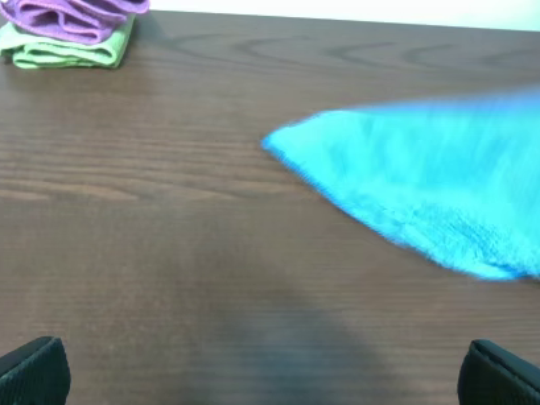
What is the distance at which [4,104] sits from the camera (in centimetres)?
37.7

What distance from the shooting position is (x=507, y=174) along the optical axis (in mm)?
377

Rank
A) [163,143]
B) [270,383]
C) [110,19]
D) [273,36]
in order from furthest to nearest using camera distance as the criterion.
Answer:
[273,36] → [110,19] → [163,143] → [270,383]

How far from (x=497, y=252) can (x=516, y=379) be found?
266mm

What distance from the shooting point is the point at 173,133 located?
0.373 metres

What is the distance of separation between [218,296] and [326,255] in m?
0.080

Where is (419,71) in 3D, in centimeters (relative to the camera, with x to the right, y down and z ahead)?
(17.4, -15.2, 50.5)

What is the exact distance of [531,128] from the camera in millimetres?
439

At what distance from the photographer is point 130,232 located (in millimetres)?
290

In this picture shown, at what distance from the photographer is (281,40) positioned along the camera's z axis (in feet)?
1.730

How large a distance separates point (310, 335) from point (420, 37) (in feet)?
1.556

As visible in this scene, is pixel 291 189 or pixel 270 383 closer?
pixel 270 383

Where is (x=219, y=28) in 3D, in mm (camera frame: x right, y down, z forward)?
(-63, -217, 535)

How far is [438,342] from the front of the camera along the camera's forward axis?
0.839 ft

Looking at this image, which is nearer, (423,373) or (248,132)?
(423,373)

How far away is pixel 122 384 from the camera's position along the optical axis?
0.716ft

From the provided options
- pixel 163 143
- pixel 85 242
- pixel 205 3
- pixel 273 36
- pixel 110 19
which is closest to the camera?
pixel 85 242

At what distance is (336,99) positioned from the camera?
44.1 cm

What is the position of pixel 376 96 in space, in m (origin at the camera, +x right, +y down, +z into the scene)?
(0.112, -0.111, 0.453)

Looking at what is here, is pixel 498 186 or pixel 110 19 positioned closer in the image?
pixel 498 186

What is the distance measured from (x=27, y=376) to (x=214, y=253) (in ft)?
0.676

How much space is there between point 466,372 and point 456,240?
24.1cm

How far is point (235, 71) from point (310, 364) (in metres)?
0.326
